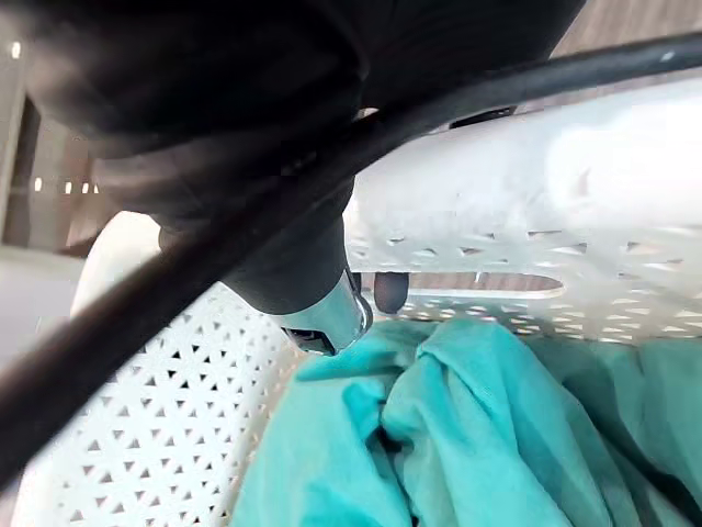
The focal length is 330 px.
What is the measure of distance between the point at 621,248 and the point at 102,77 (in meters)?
0.098

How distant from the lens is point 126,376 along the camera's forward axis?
0.145m

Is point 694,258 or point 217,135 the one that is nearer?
point 217,135

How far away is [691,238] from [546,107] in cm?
3.8

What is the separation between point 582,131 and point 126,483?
0.206m

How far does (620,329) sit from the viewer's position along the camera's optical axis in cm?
12.9

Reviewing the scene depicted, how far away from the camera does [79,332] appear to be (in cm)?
3.6

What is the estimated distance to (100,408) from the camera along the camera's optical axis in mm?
135

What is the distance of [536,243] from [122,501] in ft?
0.635

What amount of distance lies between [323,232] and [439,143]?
0.123 feet

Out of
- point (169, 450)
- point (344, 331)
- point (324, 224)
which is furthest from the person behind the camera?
point (169, 450)

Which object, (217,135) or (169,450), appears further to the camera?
(169,450)

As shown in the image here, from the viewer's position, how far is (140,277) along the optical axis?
0.040 meters

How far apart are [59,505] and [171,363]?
6.4cm

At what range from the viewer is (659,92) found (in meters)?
0.055

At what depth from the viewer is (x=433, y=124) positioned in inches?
2.24

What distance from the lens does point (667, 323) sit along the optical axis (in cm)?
11.0

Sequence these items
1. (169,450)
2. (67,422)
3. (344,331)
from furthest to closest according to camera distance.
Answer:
(169,450)
(344,331)
(67,422)

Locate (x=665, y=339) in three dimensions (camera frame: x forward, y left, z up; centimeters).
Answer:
(12.2, -12.1, -2.4)

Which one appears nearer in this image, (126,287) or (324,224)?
(126,287)

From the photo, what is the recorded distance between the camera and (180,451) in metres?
0.168

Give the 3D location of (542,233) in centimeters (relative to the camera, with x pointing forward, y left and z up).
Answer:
(7.3, -4.4, 0.9)

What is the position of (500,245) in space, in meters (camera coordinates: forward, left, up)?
(0.082, -0.039, 0.008)
